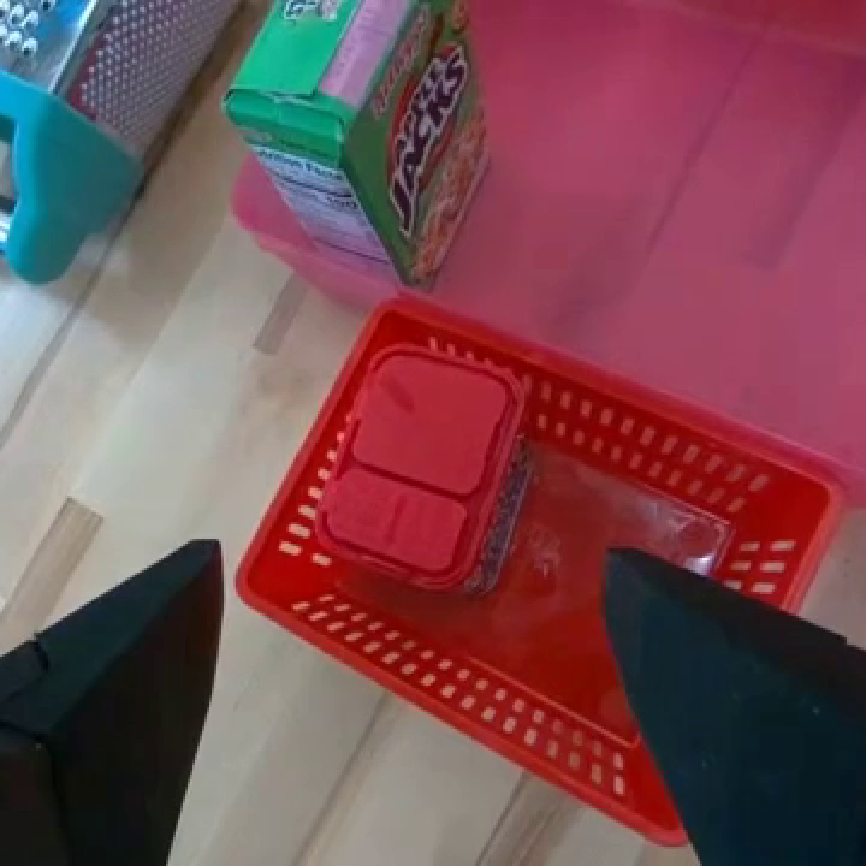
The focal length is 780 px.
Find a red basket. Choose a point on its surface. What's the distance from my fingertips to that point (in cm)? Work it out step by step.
Where the fingertips would meet: pixel (415, 577), depth ≈ 11.0 cm
Red basket: pixel (698, 520), depth ≈ 27.3 cm
Forward = object depth − fingertip depth = 27.3 − 11.0 = 16.3 cm
Right of the fingertips ≈ 11.5 cm
Down from the fingertips ≈ 0.9 cm
Distance = √(forward² + right² + down²) = √(16.3² + 11.5² + 0.9²) = 20.0 cm
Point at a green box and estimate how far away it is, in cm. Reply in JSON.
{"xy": [374, 121], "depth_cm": 22.3}
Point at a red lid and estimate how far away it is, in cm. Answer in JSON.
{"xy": [407, 470], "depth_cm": 22.0}
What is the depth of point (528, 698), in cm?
27.0
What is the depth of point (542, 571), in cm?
28.4
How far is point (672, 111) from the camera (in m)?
0.312
